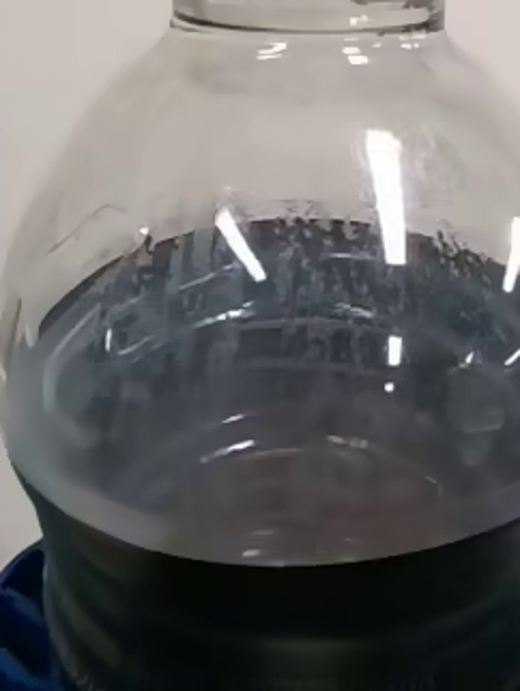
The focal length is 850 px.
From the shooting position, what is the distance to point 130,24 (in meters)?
0.299

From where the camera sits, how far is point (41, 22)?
289mm

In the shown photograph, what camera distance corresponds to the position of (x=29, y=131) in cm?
30.3

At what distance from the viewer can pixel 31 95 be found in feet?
0.977

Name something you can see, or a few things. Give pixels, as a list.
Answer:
- PET bottle [312, 434]
